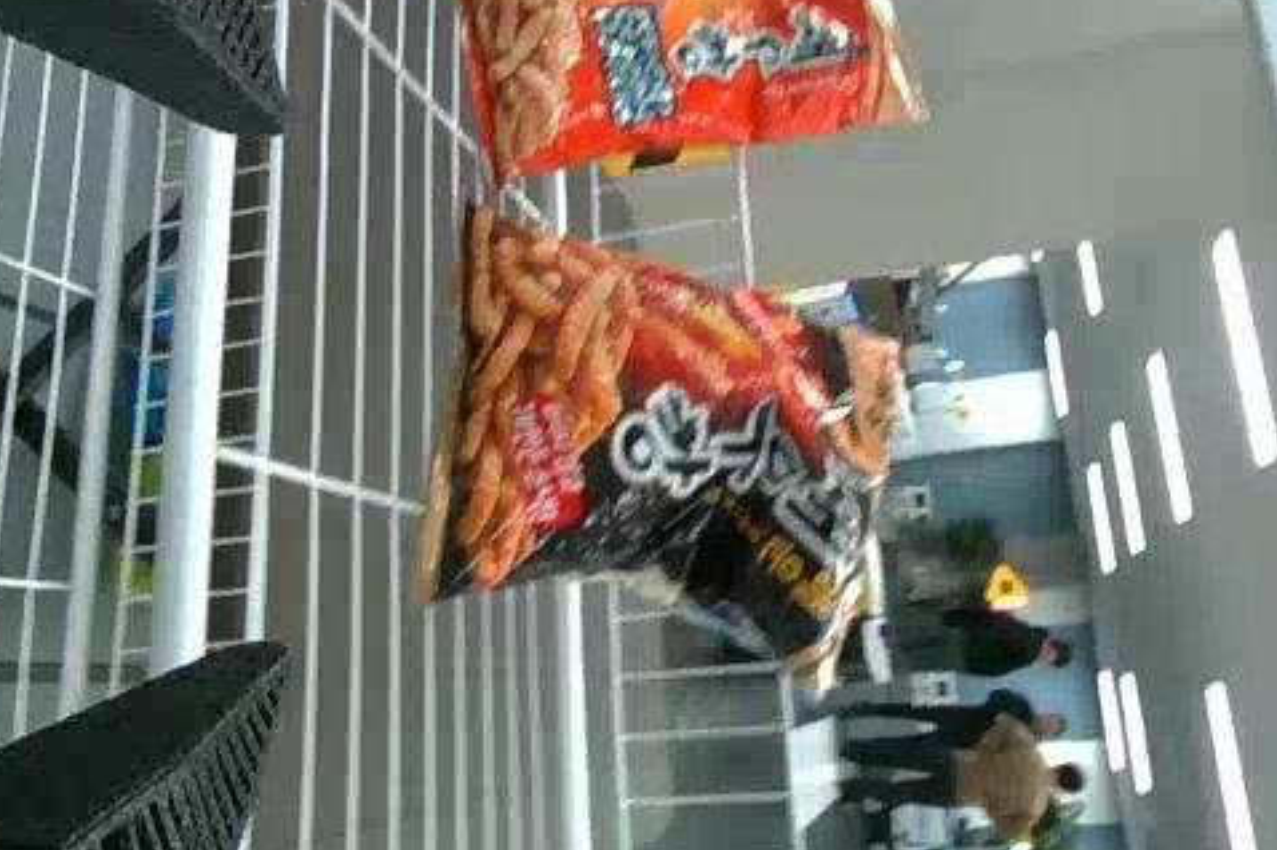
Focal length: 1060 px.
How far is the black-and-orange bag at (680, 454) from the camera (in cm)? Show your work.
Real size ≈ 17.2 cm
Edge pixels: (451, 401), (876, 499)
Size in the image = √((876 - 451)² + (499 - 401)²) = 436 px
Distance from the camera = focal length × real size / size in the image = 1060 × 17.2 / 436 = 41.8 cm
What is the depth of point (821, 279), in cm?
227.0
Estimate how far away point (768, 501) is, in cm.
41.6
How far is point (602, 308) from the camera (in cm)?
39.8
